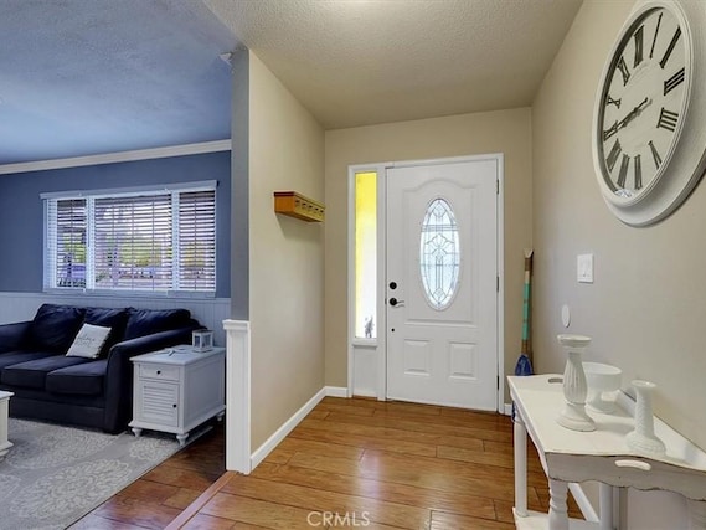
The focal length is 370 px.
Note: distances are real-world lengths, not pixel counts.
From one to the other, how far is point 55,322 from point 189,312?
4.66 ft

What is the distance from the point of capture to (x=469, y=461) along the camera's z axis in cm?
224

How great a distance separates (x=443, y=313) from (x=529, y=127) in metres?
1.65

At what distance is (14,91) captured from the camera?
107 inches

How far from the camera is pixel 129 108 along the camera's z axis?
9.81 ft

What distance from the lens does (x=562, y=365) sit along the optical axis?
2052 millimetres

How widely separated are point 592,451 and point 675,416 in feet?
1.03

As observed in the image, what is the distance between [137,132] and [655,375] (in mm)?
4114

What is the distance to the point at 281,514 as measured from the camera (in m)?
1.78

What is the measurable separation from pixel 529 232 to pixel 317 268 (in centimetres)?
176

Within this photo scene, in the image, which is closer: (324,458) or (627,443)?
(627,443)

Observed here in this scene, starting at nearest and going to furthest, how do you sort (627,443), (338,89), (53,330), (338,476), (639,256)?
(627,443)
(639,256)
(338,476)
(338,89)
(53,330)

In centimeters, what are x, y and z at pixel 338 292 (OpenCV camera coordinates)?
(-13, 25, 338)

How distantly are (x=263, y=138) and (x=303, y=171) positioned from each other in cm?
66

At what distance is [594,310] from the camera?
5.41 ft

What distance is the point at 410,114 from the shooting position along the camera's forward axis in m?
3.09

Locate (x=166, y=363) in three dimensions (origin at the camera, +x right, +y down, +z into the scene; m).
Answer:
(-1.33, 0.70, 2.66)

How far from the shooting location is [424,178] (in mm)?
3164

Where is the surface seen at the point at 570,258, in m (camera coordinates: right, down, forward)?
(1.18, -0.03, 2.00)

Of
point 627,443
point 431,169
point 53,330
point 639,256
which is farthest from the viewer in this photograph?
point 53,330

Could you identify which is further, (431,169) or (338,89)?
(431,169)

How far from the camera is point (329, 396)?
336cm

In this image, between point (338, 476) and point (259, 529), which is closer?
point (259, 529)
